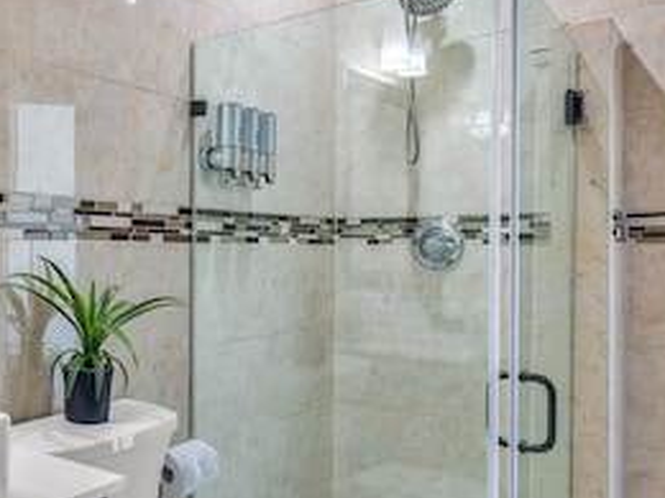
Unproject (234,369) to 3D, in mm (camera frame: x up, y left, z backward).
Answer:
(-370, 313, -2233)

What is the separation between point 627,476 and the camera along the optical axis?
2.54 m

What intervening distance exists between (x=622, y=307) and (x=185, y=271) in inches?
53.9

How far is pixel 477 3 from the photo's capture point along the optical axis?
2004mm

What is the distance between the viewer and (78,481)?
1068 millimetres

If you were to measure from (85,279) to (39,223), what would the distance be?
0.66 ft

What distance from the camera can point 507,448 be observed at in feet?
6.28

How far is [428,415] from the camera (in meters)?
2.25

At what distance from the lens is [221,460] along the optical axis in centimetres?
214

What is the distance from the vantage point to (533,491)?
210cm

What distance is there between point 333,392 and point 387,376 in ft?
0.71

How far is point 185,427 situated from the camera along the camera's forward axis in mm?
2078

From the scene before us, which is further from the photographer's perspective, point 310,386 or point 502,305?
point 310,386

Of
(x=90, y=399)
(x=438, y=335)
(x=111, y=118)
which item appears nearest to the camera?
(x=90, y=399)

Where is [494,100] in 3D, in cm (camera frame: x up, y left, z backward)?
(36, -36, -192)

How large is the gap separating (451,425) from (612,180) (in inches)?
35.2

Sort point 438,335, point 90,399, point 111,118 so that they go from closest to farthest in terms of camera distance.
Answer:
point 90,399, point 111,118, point 438,335

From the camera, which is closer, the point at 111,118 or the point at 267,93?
the point at 111,118

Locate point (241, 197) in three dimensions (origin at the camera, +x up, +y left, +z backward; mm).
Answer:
(156, 291, -2251)

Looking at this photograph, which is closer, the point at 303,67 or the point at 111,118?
the point at 111,118

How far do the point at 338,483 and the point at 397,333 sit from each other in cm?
58

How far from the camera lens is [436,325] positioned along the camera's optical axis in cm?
222

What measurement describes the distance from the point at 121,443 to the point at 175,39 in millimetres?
1166
